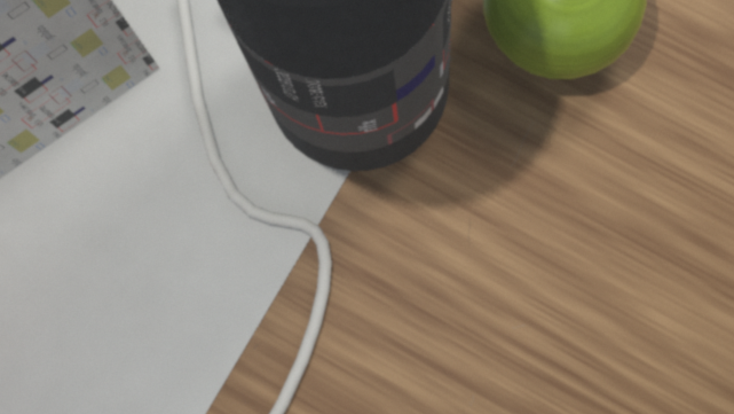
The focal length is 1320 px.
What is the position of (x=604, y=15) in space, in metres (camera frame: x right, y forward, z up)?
(0.103, 0.576, 0.083)

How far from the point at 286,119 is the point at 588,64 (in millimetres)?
137

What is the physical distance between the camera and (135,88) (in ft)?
2.11

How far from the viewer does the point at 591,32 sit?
1.895ft

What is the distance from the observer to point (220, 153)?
2.087 feet

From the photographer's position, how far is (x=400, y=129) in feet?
1.88

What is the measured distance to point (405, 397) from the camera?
2.004ft

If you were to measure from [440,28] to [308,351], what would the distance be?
7.17 inches

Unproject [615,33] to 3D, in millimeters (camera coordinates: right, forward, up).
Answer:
(109, 583, 76)

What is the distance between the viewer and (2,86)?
0.56 m

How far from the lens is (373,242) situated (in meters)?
0.62

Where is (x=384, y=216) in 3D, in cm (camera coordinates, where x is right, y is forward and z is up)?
(0.8, 62.7, -0.4)

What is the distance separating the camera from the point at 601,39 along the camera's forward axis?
1.906 feet

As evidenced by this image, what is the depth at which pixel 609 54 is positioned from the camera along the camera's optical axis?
59.1 centimetres
